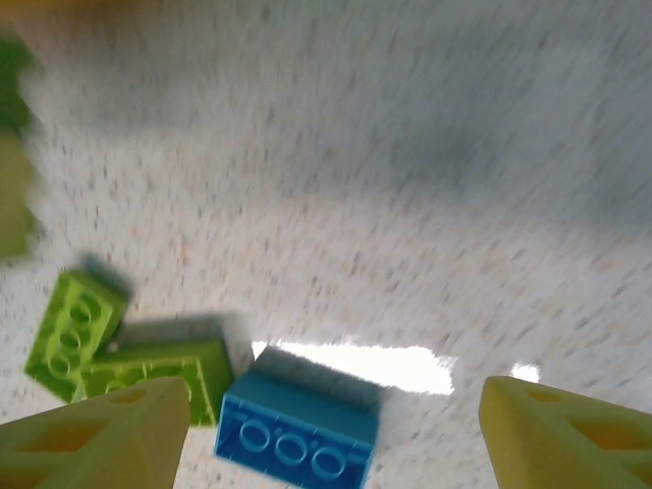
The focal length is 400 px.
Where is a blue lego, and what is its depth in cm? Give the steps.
Pixel: (295, 435)
Edges: (221, 410), (370, 461)
Apparent span = √((370 - 221)² + (461 - 410)²) = 157 px
Actual span ≈ 6.4 cm
Distance from the camera = focal length · actual span / apparent span = 400 · 6.4 / 157 = 16.3 cm
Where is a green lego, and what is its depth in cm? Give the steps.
Pixel: (85, 311)
Edges: (43, 319), (97, 349)
Apparent span = √((97 - 43)² + (349 - 319)²) = 62 px
Actual span ≈ 3.0 cm
Distance from the camera = focal length · actual span / apparent span = 400 · 3.0 / 62 = 19.4 cm
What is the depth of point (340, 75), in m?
0.15
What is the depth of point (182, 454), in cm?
20.3
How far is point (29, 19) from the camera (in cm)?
17.5
